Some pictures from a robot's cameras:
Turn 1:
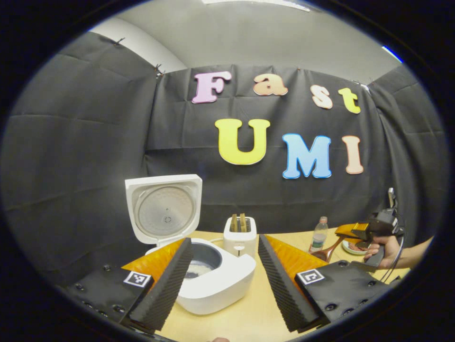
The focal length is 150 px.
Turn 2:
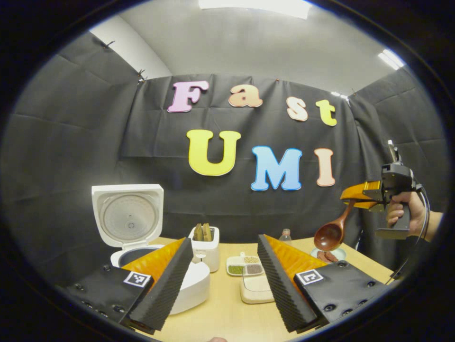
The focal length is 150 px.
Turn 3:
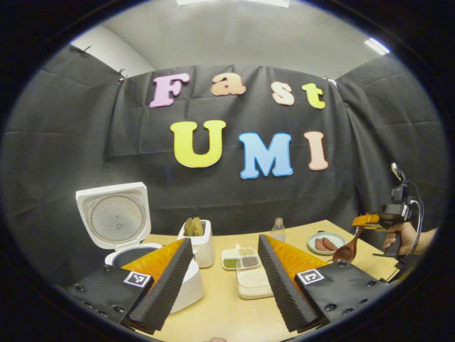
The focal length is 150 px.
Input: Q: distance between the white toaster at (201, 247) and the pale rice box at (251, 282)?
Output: 257 mm
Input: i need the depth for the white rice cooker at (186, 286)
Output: 267 mm or so.
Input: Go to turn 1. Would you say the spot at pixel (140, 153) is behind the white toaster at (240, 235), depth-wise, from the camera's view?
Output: Yes.
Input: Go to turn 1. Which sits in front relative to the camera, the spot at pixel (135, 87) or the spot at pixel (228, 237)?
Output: The spot at pixel (228, 237), I think.
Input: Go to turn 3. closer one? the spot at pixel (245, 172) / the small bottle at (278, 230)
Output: The small bottle at (278, 230), by the look of it.
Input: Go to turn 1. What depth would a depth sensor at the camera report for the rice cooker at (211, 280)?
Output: The depth is 266 mm.
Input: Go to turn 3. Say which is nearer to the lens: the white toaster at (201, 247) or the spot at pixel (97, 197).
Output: The spot at pixel (97, 197), I think.
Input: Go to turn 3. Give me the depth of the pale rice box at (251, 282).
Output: I'd say 401 mm.
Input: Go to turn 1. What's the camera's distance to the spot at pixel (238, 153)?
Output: Estimated at 954 mm.
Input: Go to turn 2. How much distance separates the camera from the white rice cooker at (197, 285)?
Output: 273 mm.
